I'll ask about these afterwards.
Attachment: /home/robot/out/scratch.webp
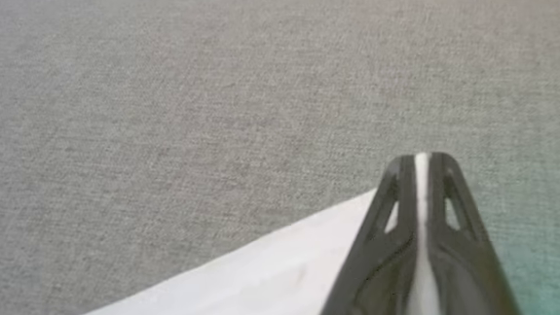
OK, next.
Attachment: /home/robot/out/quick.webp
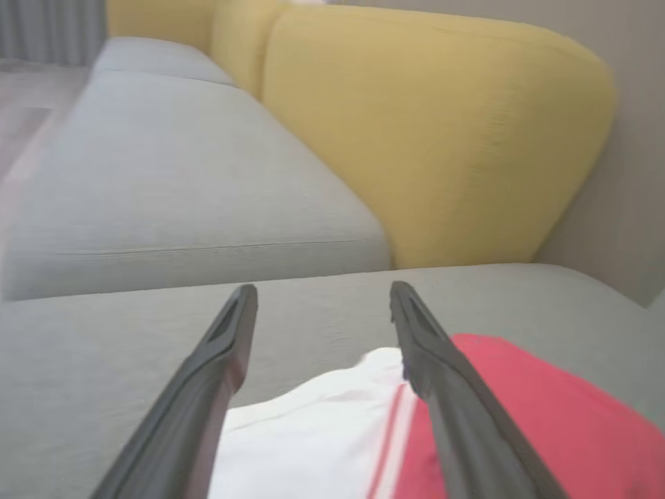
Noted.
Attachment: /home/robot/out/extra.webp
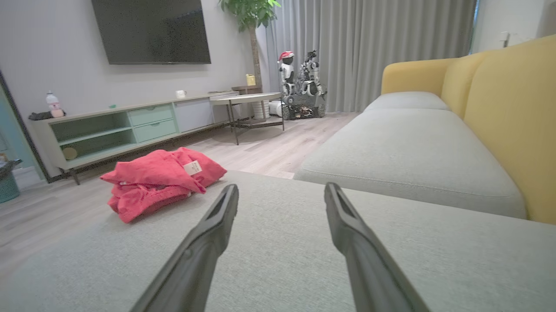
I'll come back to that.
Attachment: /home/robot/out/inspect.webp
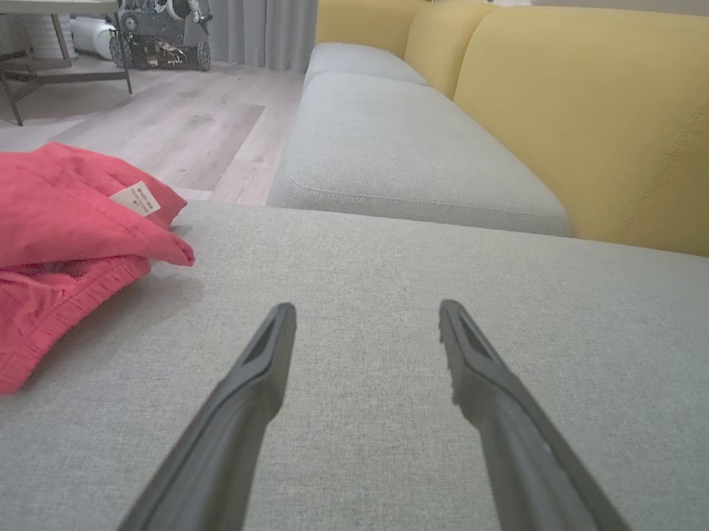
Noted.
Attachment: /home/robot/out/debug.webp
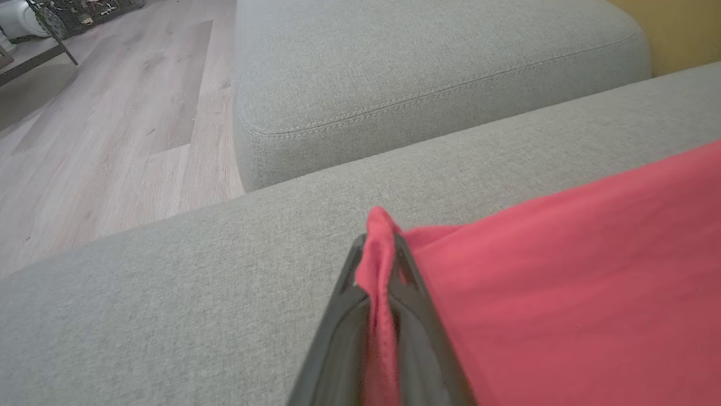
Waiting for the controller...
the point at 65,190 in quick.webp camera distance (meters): 0.441
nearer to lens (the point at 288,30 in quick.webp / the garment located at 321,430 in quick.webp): garment located at 321,430 in quick.webp
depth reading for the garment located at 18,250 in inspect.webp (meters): 0.215
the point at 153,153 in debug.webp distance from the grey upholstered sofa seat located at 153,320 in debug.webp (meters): 1.001
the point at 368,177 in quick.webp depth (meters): 0.716
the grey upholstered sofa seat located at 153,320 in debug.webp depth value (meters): 0.177
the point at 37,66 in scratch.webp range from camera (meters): 0.212
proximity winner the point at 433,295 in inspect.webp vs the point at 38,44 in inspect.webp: point at 433,295 in inspect.webp
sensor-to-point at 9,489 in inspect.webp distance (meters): 0.173
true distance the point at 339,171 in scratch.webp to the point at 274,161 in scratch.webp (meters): 0.020
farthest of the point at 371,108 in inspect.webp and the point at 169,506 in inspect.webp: point at 371,108 in inspect.webp
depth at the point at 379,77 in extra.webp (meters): 3.200
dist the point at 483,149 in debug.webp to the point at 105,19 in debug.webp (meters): 3.045
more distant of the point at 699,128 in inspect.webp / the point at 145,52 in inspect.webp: point at 145,52 in inspect.webp
